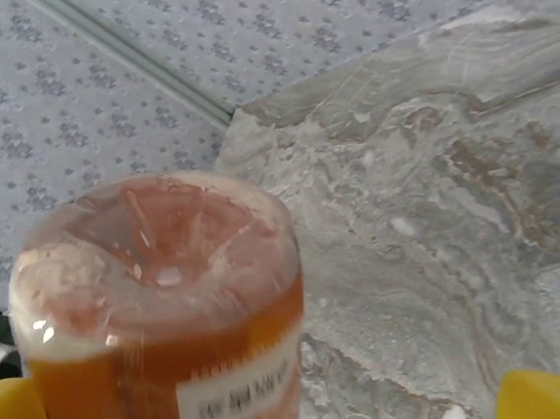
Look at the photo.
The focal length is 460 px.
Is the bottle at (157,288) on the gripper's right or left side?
left
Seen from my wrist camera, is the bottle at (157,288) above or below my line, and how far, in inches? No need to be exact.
up by 1 inch
